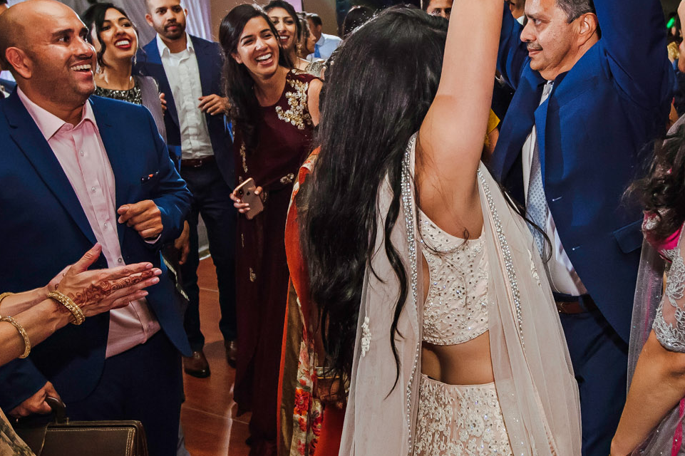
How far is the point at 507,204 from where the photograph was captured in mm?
1297

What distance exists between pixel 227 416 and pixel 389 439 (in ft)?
7.49

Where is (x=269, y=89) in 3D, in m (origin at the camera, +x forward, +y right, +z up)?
(3.15, -0.30, 0.60)

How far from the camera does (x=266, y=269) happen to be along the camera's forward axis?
9.42 feet

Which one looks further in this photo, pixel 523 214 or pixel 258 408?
pixel 258 408

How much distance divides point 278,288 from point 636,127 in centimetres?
154

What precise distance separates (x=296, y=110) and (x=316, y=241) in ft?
5.97

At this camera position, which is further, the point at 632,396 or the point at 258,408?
the point at 258,408

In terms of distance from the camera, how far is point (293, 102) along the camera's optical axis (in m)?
3.03

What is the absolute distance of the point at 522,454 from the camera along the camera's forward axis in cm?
121

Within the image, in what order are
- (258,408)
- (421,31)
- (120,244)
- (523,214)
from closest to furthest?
(421,31) → (523,214) → (120,244) → (258,408)

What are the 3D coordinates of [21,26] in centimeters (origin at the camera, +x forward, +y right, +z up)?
(184, -78, 50)

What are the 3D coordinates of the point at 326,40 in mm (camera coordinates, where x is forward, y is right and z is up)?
(5899, -114, 1542)

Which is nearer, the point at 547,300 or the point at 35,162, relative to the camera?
the point at 547,300

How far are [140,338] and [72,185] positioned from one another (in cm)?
45

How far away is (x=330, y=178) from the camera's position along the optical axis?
1234 mm

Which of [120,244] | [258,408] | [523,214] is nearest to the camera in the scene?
[523,214]

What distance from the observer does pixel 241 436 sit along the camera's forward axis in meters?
3.24

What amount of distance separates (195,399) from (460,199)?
2.77 m

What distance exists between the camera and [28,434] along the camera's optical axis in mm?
1720

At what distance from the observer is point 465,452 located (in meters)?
1.24

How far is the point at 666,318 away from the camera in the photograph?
1.14 metres

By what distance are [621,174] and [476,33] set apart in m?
0.72
